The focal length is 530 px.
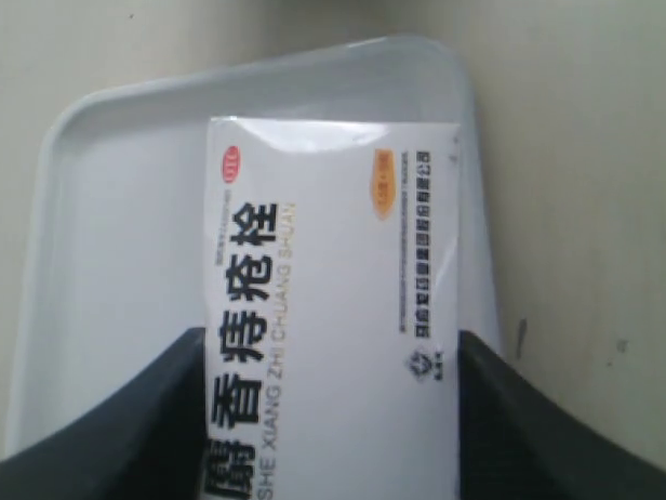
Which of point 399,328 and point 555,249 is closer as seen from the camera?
point 399,328

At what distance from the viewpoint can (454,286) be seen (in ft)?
0.337

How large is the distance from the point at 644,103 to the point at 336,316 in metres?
0.159

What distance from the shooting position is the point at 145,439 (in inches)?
3.02

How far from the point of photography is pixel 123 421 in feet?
0.259

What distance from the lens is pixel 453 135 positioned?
0.349ft

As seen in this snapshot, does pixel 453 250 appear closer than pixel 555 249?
Yes

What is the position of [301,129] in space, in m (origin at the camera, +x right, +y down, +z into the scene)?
(-0.007, -0.025, 0.108)

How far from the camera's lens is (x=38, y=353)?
22.6cm

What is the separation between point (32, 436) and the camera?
218 millimetres

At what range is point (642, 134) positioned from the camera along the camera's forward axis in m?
0.191

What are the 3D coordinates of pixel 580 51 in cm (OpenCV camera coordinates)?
(9.4, -7.6, 20.3)

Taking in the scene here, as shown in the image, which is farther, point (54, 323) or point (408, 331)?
point (54, 323)

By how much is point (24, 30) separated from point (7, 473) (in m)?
0.280

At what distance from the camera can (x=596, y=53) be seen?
0.660ft

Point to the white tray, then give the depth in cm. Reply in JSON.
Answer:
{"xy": [116, 208], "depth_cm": 23.8}

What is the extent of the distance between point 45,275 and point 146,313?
0.052m

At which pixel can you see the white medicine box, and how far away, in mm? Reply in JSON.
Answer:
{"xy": [332, 305], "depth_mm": 103}
